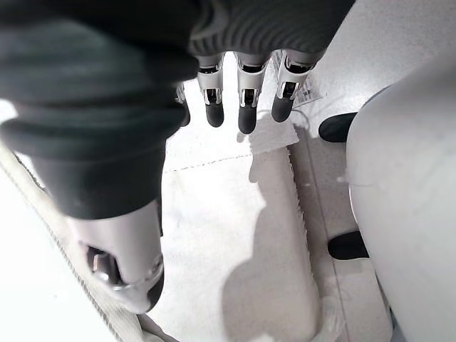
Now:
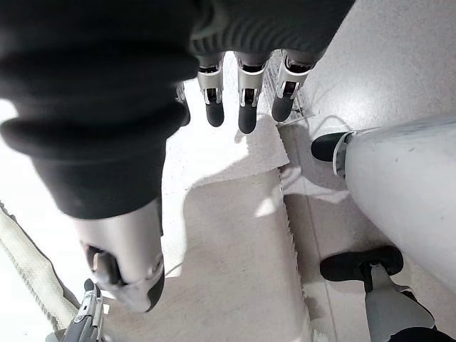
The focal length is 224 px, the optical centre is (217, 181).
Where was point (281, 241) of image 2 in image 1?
[291, 216]
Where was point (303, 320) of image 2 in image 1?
[313, 291]
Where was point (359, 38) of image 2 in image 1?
[365, 21]
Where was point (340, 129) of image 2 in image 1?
[348, 110]
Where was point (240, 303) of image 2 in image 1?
[253, 273]
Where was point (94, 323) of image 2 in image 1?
hidden
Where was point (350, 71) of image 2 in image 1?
[357, 54]
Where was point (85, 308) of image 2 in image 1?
hidden
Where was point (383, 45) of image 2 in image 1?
[389, 28]
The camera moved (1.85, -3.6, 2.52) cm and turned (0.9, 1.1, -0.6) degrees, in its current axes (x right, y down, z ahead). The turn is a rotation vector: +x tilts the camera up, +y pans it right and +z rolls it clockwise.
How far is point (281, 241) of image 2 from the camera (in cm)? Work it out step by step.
In image 1: (291, 216)
Lens distortion: small
Corrected for the turn = (291, 216) rotated by (-0.9, -1.1, 0.6) degrees = (286, 220)
Disparity in y = 220 - 241 = -21 px
Pixels from centre = 220 - 181 = 39 px
Depth = (focal length * move down - pixels from centre * move ahead) / disparity = (224 * (-3.6) - 39 * 2.52) / (-21) = (-806.4 - 98.28) / (-21) = -904.68 / (-21) = 43.1 cm
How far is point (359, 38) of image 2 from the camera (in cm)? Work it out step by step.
In image 1: (365, 21)
Lens distortion: small
Corrected for the turn = (365, 21) rotated by (-0.9, -1.1, 0.6) degrees = (359, 30)
Disparity in y = 30 - 38 = -8 px, too small to triangulate
Estimated depth ~ 49.5 cm
